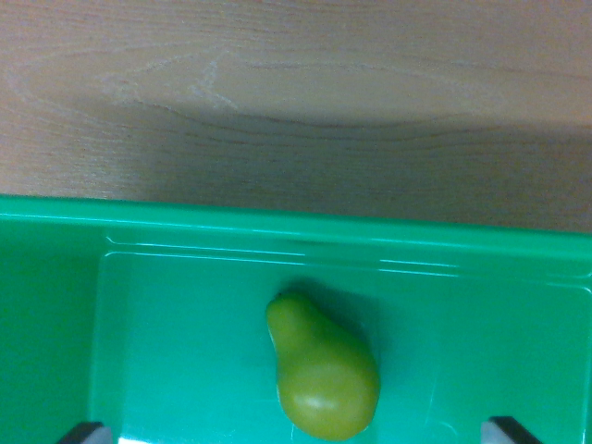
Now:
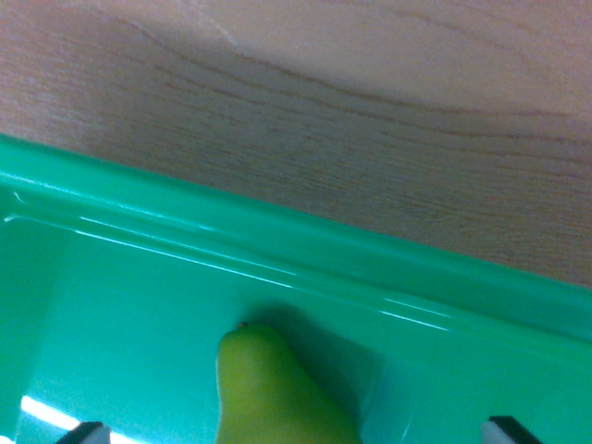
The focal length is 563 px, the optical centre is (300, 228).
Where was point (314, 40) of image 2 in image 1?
[289, 95]
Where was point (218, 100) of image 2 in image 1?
[232, 147]
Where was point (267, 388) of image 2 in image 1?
[303, 330]
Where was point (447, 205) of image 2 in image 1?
[399, 189]
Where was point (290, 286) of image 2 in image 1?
[306, 264]
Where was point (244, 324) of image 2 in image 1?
[279, 294]
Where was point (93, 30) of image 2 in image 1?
[138, 116]
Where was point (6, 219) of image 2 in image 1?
[105, 255]
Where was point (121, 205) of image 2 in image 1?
[210, 231]
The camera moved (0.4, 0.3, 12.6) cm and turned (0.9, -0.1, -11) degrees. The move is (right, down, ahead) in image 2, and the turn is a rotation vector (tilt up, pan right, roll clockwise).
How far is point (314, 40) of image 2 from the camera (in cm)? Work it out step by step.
Match in image 1: (289, 95)
Lens distortion: small
With the camera's turn undone = (289, 95) rotated by (-0.9, 0.1, 11) degrees = (315, 105)
Disparity in y = 105 − 40 = 65 px
Pixels from centre = 105 − 228 = -123 px
Depth = (focal length × move down − pixels from centre × move ahead) / disparity = (563 × 0.3 − (-123) × 12.6) / 65 = (168.9 − (-1549.8)) / 65 = 1718.7 / 65 = 26.4 cm
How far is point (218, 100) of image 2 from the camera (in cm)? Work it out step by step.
Match in image 1: (232, 147)
Lens distortion: small
With the camera's turn undone = (232, 147) rotated by (-0.9, 0.1, 11) degrees = (249, 145)
Disparity in y = 145 − 100 = 45 px
Pixels from centre = 145 − 228 = -83 px
Depth = (focal length × move down − pixels from centre × move ahead) / disparity = (563 × 0.3 − (-83) × 12.6) / 45 = (168.9 − (-1045.8)) / 45 = 1214.7 / 45 = 27.0 cm
